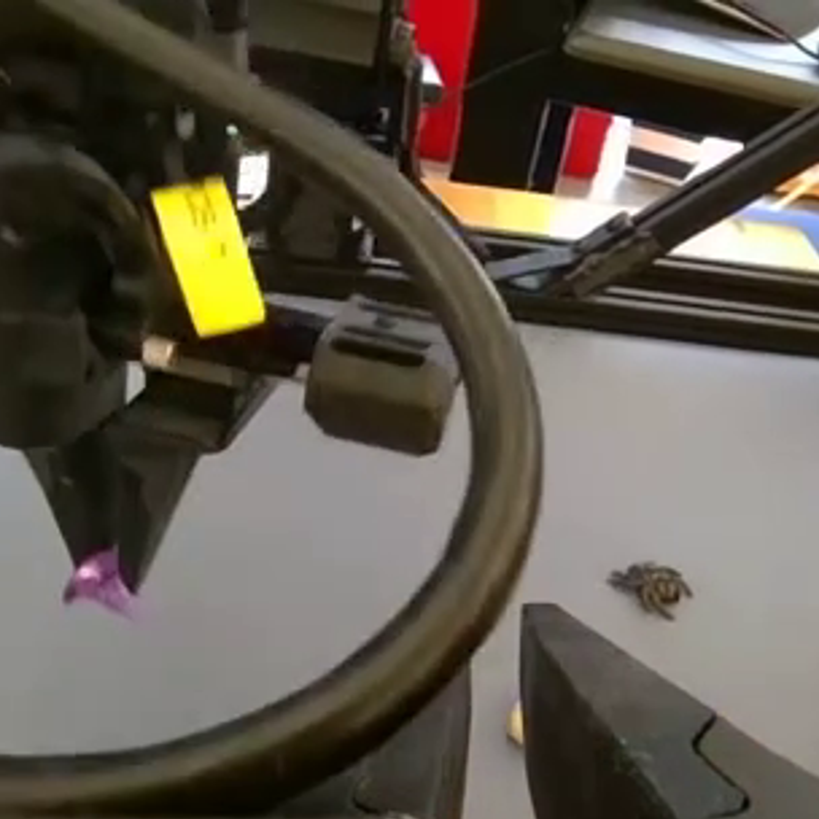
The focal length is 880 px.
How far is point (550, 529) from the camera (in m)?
0.364
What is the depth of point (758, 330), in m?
0.483
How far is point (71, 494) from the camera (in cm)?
22.6
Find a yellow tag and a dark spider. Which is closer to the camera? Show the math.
Yellow tag: at (211, 214), depth ≈ 16.9 cm
Dark spider: at (650, 580), depth ≈ 34.7 cm
Compare the depths: 16.9 < 34.7
Closer to the camera: yellow tag
